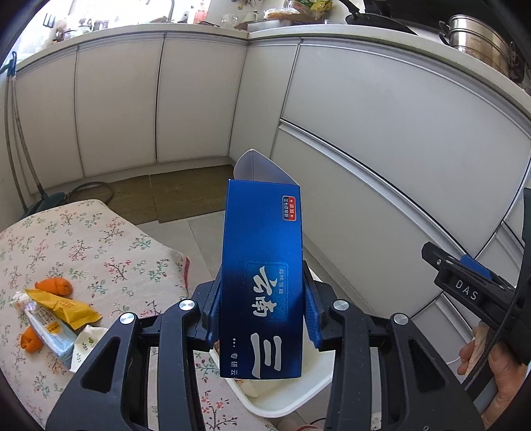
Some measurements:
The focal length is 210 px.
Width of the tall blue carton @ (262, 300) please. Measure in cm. Around 3.8 centimeters across.
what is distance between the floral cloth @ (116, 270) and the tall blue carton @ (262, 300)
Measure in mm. approx 312 millimeters
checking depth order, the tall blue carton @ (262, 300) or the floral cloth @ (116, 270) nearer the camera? The tall blue carton sits closer.
